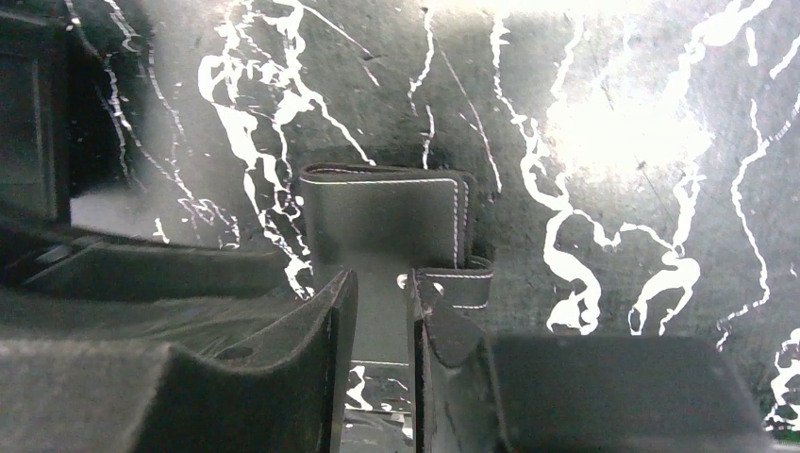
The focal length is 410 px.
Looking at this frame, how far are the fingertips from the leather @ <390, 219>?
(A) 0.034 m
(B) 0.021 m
(A)
